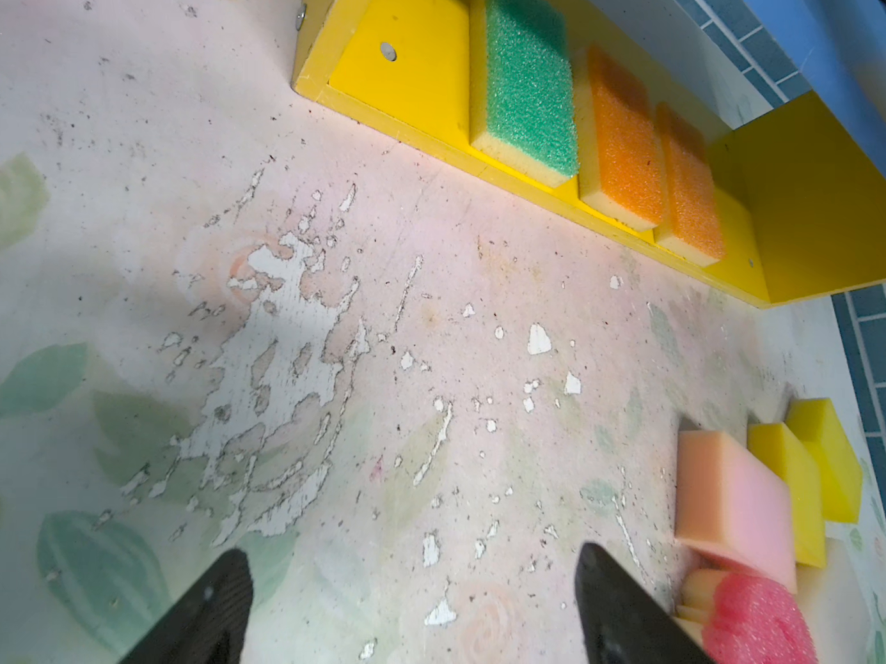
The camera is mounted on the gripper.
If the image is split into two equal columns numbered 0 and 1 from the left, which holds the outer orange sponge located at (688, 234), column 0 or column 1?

Column 1.

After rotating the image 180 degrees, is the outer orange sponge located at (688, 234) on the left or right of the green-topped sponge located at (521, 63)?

Left.

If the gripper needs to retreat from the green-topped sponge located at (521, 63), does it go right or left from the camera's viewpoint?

Left.

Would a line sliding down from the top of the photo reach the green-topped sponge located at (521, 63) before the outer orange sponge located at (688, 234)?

Yes.

